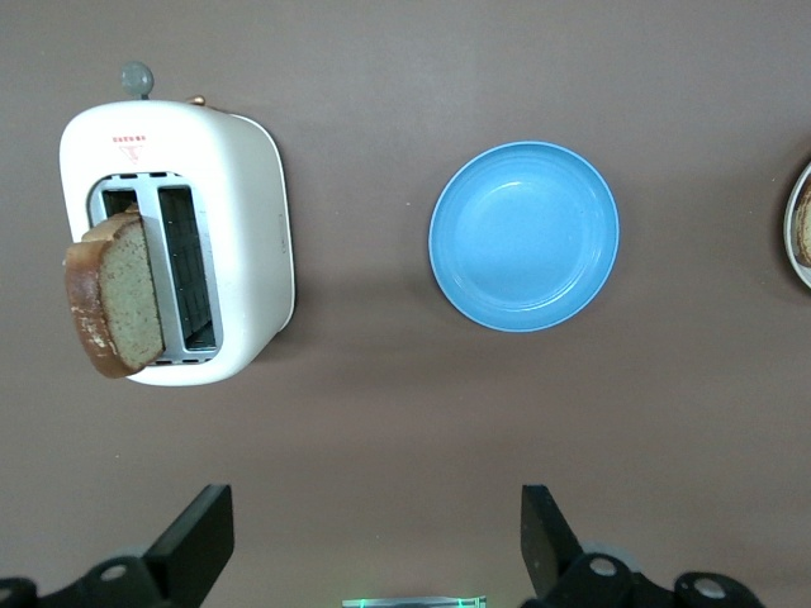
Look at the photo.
- In the camera image, with column numbers increasing leftward, does the toaster have a smaller or larger column number than the gripper?
= larger
- From the camera's view, which side of the gripper is the toaster on, left or right?
= left
